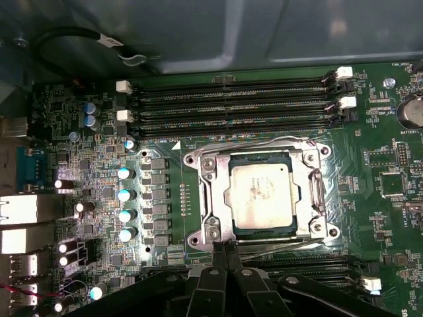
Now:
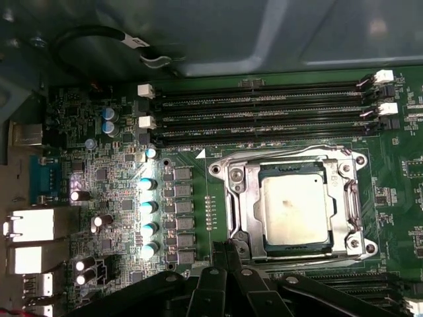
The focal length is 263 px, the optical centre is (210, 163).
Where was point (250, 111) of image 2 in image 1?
[222, 105]
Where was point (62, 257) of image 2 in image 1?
[47, 241]
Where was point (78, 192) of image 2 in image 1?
[61, 180]
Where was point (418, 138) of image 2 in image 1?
[378, 130]
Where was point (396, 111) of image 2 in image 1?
[354, 104]
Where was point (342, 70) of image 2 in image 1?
[308, 67]
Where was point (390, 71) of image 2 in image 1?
[349, 68]
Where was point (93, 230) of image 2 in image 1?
[76, 216]
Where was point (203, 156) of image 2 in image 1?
[179, 148]
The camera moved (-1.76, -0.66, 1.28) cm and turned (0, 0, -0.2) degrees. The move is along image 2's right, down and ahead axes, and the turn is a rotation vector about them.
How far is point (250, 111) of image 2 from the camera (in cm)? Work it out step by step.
Match in image 1: (222, 105)
Lens distortion: small
Corrected for the turn = (222, 105) rotated by (0, 0, 0.2) degrees = (222, 105)
Parallax in x = 222 - 250 = -28 px
Pixels from centre = 222 - 210 = 12 px
Depth = (focal length * move right - pixels from centre * move ahead) / parallax = (263 * (-1.76) - 12 * 1.28) / (-28) = (-462.88 - 15.36) / (-28) = -478.24 / (-28) = 17.1 cm
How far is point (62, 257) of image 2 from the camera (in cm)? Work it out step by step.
Match in image 1: (47, 241)
Lens distortion: small
Corrected for the turn = (47, 241) rotated by (0, 0, 0.2) degrees = (47, 240)
Parallax in y = 240 - 257 = -17 px
Pixels from centre = 240 - 163 = 77 px
Depth = (focal length * move down - pixels from centre * move ahead) / parallax = (263 * (-0.66) - 77 * 1.28) / (-17) = (-173.58 - 98.56) / (-17) = -272.14 / (-17) = 16.0 cm
